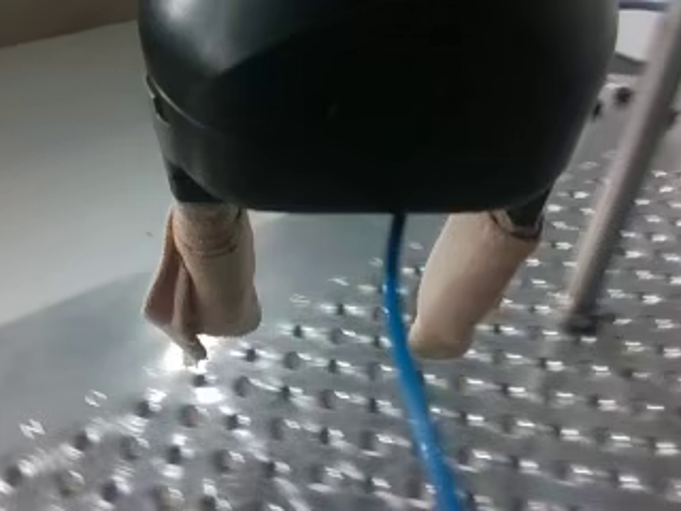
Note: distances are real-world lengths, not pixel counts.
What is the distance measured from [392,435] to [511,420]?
3.9 cm

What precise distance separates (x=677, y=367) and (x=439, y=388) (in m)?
0.09

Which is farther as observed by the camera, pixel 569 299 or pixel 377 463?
pixel 569 299

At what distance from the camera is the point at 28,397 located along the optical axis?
0.20 metres

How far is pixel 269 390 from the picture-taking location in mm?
206

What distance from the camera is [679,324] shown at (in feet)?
0.81

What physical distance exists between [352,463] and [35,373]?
0.349 feet

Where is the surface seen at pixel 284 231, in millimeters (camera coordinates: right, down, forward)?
(-24, -10, 274)

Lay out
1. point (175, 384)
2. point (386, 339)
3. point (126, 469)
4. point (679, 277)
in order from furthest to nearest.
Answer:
1. point (679, 277)
2. point (386, 339)
3. point (175, 384)
4. point (126, 469)

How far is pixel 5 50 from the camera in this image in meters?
1.85

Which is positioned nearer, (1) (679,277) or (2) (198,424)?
(2) (198,424)

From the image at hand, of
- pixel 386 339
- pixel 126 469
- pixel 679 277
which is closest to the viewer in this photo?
pixel 126 469

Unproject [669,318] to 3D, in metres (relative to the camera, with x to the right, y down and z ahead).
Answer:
(0.122, 0.024, 0.249)

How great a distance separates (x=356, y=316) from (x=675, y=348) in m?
0.11

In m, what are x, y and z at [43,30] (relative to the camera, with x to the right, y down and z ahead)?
(-0.927, -0.702, 2.004)

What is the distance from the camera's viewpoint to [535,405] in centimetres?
21.0

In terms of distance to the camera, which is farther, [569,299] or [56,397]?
[569,299]

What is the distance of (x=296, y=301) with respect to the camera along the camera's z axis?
24.1 cm

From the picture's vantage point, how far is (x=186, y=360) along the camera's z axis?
213 millimetres

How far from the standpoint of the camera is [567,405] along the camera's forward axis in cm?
21.1

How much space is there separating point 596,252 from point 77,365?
0.582 ft

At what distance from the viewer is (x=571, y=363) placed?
0.23 metres

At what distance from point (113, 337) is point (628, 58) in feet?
1.52
